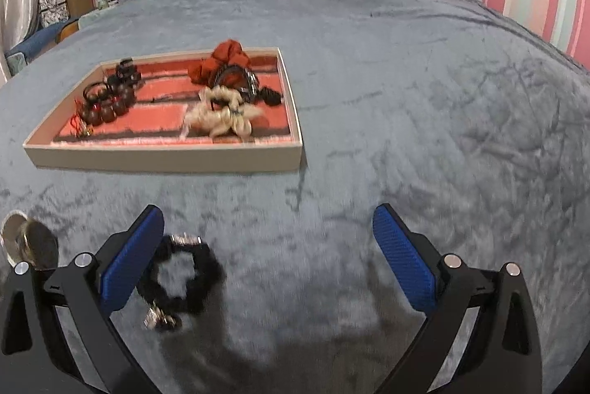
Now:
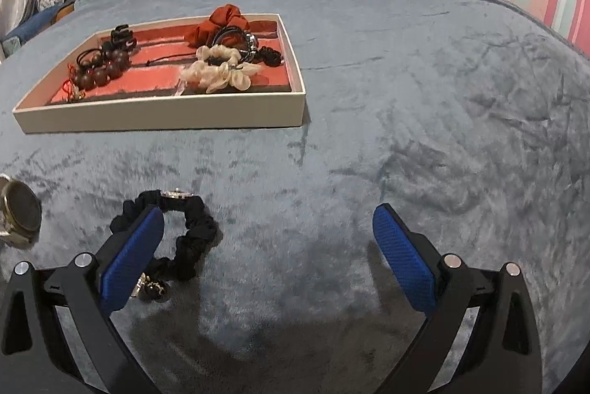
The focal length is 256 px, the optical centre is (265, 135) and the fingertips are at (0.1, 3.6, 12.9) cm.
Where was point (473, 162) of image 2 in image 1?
[463, 200]
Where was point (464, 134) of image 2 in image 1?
[455, 173]
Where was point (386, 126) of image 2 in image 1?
[379, 171]
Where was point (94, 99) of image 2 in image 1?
[102, 137]
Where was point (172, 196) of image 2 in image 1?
[181, 242]
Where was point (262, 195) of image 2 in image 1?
[261, 240]
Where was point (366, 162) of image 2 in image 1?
[357, 208]
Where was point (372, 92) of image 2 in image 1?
[368, 132]
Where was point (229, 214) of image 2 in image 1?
[231, 257]
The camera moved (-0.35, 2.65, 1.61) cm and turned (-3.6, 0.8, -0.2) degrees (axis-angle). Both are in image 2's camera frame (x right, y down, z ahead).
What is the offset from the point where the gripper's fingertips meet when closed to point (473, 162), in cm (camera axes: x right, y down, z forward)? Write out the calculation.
Same point in image 1: (463, 200)
Lens distortion: too large to triangulate
Depth ≈ 17.4 cm
Right of the camera ≈ 19.0 cm
Down from the camera ≈ 2.4 cm
Offset = (right, down, depth) - fingertips = (19.0, 2.4, 17.4) - (0.1, 3.6, 12.9) = (18.9, -1.2, 4.5) cm
Would closing now pinch that exact spot? no
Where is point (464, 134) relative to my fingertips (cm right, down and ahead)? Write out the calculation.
Same point in image 1: (455, 173)
Lens distortion: too large to triangulate
Depth ≈ 19.6 cm
Right of the camera ≈ 19.6 cm
Down from the camera ≈ -0.1 cm
Offset = (right, down, depth) - fingertips = (19.6, -0.1, 19.6) - (0.1, 3.6, 12.9) = (19.5, -3.7, 6.7) cm
Would closing now pinch that exact spot? no
